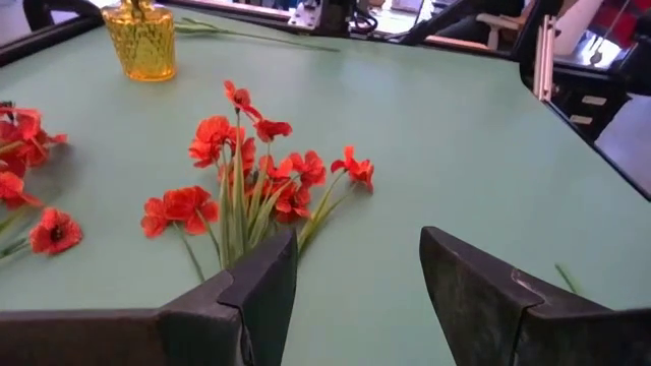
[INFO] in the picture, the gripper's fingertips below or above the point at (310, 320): Above.
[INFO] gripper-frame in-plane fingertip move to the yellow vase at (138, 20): 22.2 cm left, 10.4 cm up.
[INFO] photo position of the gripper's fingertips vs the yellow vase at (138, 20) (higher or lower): Lower.
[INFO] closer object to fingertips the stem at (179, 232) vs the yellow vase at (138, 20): The stem.
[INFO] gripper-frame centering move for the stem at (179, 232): 11.6 cm left, 5.4 cm down.
